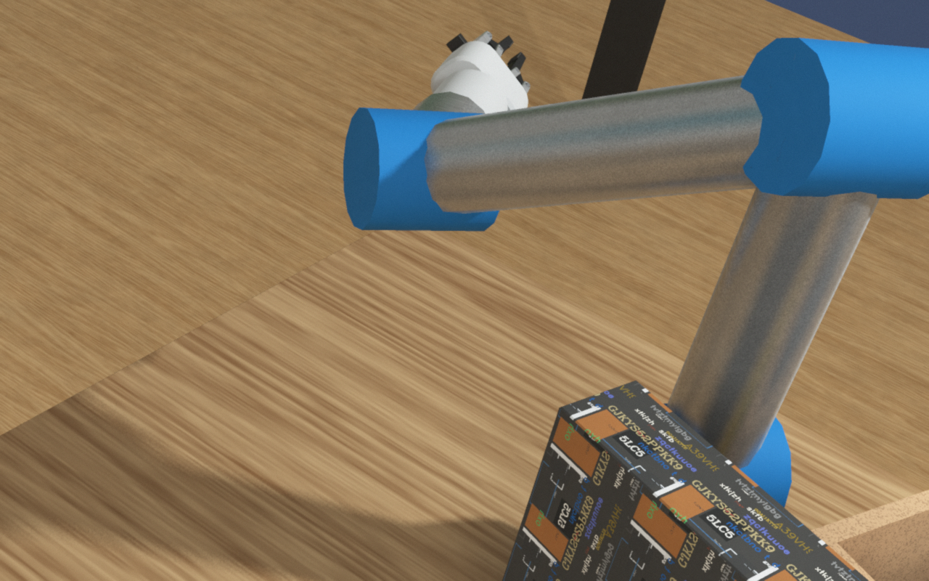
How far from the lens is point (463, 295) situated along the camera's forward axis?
1207 mm

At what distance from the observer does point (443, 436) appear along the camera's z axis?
1.027m

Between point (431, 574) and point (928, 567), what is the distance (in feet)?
1.139

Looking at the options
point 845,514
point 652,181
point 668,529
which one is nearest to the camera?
point 668,529

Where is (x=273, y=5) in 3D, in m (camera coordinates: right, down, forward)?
(-0.612, -0.915, 4.013)

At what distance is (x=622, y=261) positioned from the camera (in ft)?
10.299

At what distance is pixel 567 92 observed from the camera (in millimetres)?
3941

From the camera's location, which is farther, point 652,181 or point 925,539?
point 925,539

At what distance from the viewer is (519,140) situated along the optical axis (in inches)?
30.77

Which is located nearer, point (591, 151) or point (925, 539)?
point (591, 151)

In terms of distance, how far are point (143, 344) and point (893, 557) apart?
1881mm

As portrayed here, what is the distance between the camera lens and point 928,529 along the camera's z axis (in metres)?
0.825

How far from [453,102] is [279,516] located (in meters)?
0.326

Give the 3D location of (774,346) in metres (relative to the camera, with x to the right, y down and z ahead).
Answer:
(0.181, 0.033, 0.729)

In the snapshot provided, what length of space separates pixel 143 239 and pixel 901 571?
2.189 metres

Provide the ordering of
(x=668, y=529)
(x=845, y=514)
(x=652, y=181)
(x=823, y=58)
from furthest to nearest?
(x=845, y=514) → (x=652, y=181) → (x=823, y=58) → (x=668, y=529)

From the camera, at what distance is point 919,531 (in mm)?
817

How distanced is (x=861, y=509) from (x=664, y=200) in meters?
2.452

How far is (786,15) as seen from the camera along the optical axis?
16.620 ft

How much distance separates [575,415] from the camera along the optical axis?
2.001 ft

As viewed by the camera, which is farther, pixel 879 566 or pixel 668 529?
pixel 879 566

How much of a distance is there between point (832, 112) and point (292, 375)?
1.841 feet

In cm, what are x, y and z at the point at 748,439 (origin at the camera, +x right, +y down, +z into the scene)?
(17.6, 9.2, 77.2)
